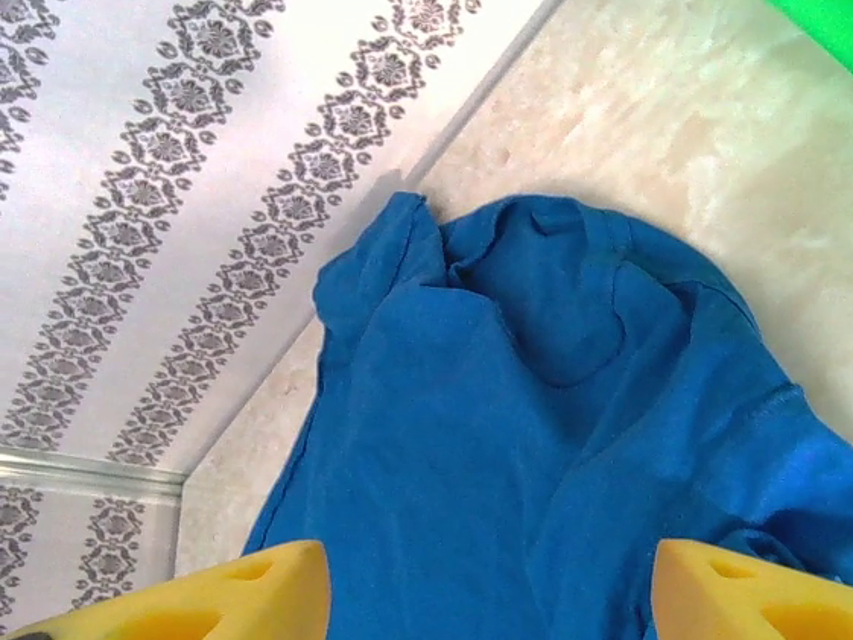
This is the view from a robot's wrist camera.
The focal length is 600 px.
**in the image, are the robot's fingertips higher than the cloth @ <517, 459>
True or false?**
False

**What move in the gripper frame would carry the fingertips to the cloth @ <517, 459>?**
Right 1.8 centimetres; down 14.0 centimetres; forward 21.5 centimetres

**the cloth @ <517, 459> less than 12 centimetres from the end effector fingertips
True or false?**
False

